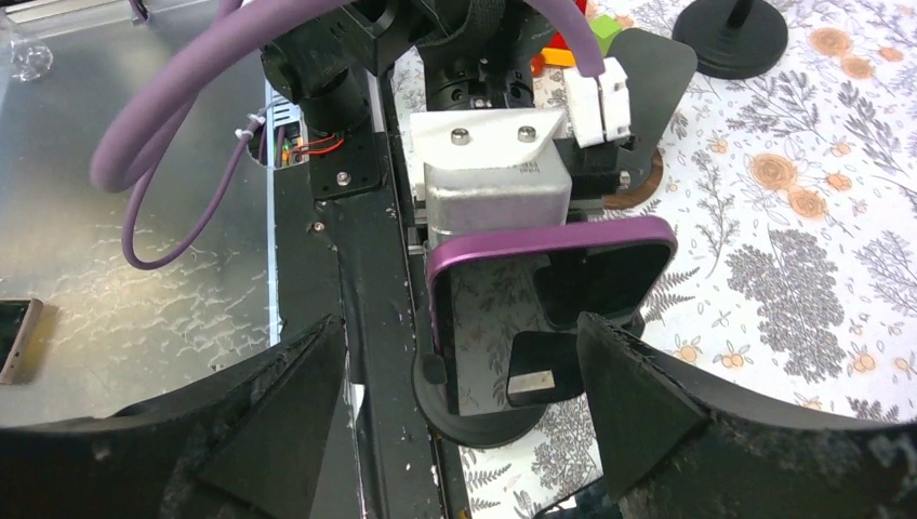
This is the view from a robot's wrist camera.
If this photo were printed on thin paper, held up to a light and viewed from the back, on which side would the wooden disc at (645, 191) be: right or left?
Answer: left
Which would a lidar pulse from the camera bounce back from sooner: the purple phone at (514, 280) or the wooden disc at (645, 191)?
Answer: the purple phone
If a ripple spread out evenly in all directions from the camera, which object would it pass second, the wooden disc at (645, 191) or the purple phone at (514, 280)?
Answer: the wooden disc
